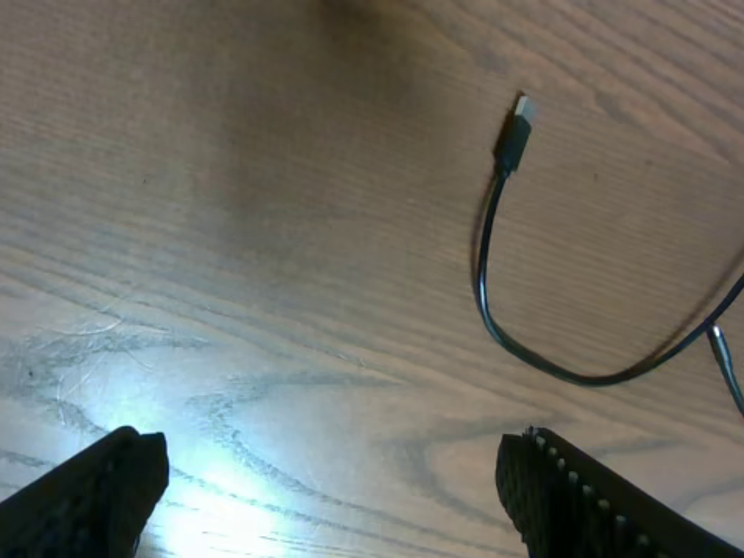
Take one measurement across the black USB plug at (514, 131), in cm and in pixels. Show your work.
Real size ≈ 4.5 cm
Edge pixels: (500, 172), (527, 98)
Size in the image = √((527 - 500)² + (172 - 98)²) = 79 px
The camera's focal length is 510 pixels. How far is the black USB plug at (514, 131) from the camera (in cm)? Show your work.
Distance from the camera = focal length · real size / size in the image = 510 · 4.5 / 79 = 29.1 cm
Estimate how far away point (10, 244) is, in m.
0.23
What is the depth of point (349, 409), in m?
0.28
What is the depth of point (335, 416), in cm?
27.4
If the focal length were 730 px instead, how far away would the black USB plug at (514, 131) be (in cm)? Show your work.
Distance from the camera = focal length · real size / size in the image = 730 · 4.5 / 79 = 41.6 cm
